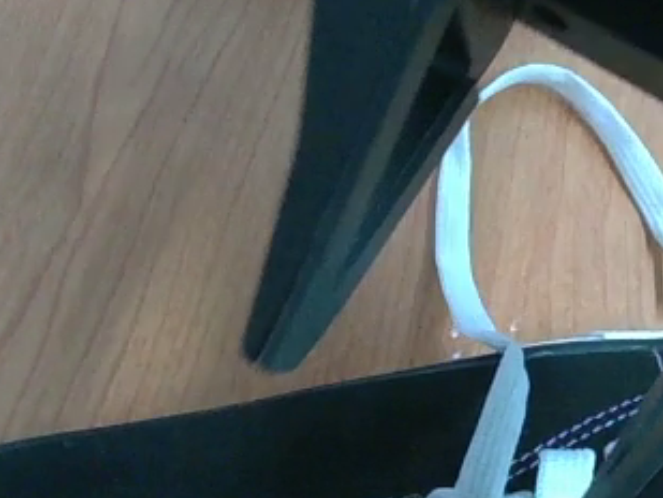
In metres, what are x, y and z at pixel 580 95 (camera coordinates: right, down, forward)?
(0.081, -0.050, 0.270)

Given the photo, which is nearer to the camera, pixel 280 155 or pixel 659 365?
pixel 659 365

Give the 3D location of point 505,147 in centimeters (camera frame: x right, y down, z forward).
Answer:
(5.5, -3.2, 26.1)

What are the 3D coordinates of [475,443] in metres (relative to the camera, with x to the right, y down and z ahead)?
(0.028, 0.038, 0.160)

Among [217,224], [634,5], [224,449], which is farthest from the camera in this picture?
[217,224]

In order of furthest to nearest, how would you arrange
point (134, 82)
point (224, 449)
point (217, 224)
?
point (134, 82)
point (217, 224)
point (224, 449)

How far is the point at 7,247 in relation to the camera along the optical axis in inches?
9.06

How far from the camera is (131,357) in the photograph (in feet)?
0.712

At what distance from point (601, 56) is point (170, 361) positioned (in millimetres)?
131

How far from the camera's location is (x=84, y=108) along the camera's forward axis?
0.255 metres

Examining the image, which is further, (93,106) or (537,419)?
(93,106)

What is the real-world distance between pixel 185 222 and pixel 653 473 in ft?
0.538

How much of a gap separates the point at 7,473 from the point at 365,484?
2.76 inches

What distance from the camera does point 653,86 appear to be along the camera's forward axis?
139mm

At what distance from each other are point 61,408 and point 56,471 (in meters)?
0.044

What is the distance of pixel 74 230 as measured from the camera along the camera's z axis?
234mm

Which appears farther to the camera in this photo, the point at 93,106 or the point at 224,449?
the point at 93,106

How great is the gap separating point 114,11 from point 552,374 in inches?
7.09

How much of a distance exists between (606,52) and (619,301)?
0.375 feet

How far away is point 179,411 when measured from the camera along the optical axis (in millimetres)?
211

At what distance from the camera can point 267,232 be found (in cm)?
23.9

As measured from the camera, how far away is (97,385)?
213 mm

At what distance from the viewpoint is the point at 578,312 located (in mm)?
234
